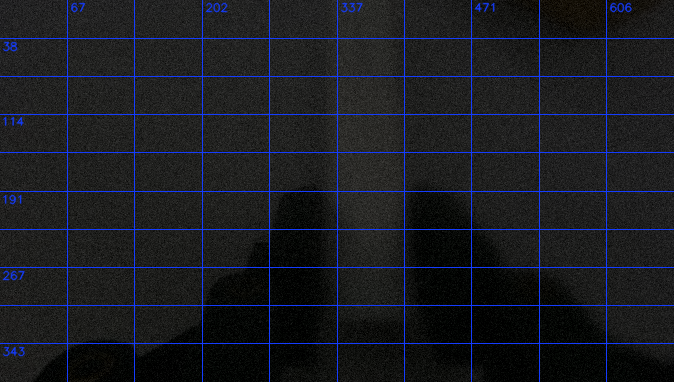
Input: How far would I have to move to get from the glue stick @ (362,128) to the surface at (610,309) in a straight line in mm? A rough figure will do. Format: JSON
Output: {"result_mm": 82}
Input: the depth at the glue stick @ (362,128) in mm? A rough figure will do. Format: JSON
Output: {"result_mm": 88}
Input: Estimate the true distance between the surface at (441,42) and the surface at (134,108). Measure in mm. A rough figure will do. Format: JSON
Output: {"result_mm": 99}
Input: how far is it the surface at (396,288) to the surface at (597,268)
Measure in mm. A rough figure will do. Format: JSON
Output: {"result_mm": 69}
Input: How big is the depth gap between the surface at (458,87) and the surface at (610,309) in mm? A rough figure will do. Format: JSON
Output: {"result_mm": 21}
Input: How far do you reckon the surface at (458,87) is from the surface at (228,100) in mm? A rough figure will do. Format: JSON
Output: {"result_mm": 71}
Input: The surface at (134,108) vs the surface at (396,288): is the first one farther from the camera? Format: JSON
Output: {"result": true}
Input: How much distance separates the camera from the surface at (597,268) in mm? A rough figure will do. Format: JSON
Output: {"result_mm": 111}
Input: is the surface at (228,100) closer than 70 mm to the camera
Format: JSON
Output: {"result": false}
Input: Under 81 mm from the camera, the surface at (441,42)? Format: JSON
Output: {"result": false}
